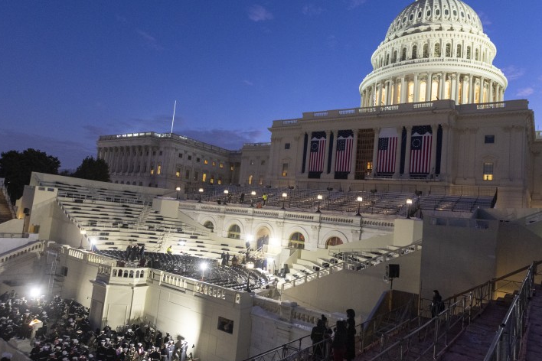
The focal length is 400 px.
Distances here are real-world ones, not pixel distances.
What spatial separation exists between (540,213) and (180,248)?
26.6m

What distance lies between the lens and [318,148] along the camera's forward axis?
53924 millimetres

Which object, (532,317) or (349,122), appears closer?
(532,317)

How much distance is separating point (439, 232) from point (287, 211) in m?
16.2

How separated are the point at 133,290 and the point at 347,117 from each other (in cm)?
3716

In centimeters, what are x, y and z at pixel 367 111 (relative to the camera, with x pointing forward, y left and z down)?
(5184, -1306, -933)

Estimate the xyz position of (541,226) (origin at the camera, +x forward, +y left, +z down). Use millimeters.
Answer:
(21302, -15207, 2605)

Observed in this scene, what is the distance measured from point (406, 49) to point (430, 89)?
38.0 feet

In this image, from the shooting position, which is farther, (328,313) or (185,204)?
(185,204)

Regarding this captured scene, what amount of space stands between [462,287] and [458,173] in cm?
2996

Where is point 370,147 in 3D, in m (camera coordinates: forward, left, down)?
(50.41, -13.05, -4.35)

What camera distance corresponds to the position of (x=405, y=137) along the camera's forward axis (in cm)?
4789

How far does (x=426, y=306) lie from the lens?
65.0 feet

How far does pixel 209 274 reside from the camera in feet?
76.6

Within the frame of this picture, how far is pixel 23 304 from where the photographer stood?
2356cm

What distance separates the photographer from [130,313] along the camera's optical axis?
73.7ft

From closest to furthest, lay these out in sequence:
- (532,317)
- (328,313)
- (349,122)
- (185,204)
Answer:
(532,317), (328,313), (185,204), (349,122)

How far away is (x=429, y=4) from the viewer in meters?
73.9

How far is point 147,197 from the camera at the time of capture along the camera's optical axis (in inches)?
2050

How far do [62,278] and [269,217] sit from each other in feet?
52.7

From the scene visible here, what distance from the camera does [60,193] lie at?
40694 mm

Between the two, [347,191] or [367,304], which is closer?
[367,304]

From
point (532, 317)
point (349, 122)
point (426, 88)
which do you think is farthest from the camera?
point (426, 88)
